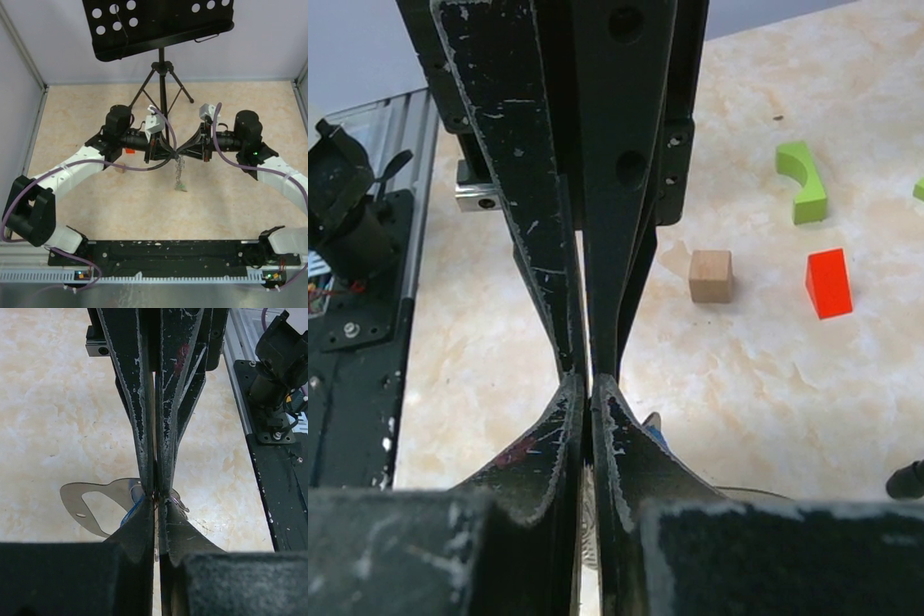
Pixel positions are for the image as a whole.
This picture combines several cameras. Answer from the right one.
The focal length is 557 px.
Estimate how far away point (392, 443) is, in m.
0.43
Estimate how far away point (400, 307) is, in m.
0.51
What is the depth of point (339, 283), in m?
0.53
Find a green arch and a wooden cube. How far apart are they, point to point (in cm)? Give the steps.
Green arch: at (801, 180), depth ≈ 48.7 cm
Wooden cube: at (711, 275), depth ≈ 42.0 cm
Offset across the image ≈ 12.7 cm
Depth offset = 48.7 - 42.0 = 6.7 cm
Total distance = √(offset across the image² + depth offset²) = √(12.7² + 6.7²) = 14.4 cm
